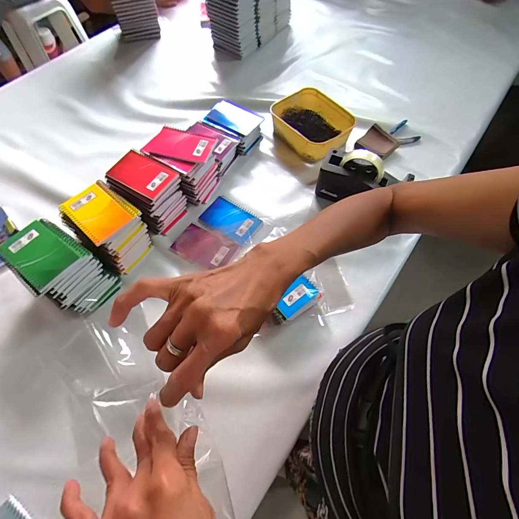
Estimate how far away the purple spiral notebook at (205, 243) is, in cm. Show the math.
Endpoints: (182, 232), (232, 260)
Actual size ≈ 12.8 cm
Size in the image = sqrt((232 - 182)^2 + (260 - 232)^2) = 57 px
Focal length ≈ 310 px
Distance = focal length * actual size / size in the image = 310 * 12.8 / 57 = 69.6 cm
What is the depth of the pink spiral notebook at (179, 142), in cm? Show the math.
Endpoints: (152, 138), (211, 153)
Actual size ≈ 13.7 cm
Size in the image = sqrt((211 - 152)^2 + (153 - 138)^2) = 61 px
Distance = focal length * actual size / size in the image = 310 * 13.7 / 61 = 69.6 cm
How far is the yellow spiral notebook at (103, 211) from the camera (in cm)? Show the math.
Endpoints: (77, 193), (117, 232)
Actual size ≈ 10.7 cm
Size in the image = sqrt((117 - 77)^2 + (232 - 193)^2) = 56 px
Distance = focal length * actual size / size in the image = 310 * 10.7 / 56 = 59.2 cm
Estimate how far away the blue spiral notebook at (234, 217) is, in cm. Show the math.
Endpoints: (207, 207), (253, 234)
Actual size ≈ 12.4 cm
Size in the image = sqrt((253 - 207)^2 + (234 - 207)^2) = 53 px
Distance = focal length * actual size / size in the image = 310 * 12.4 / 53 = 72.5 cm
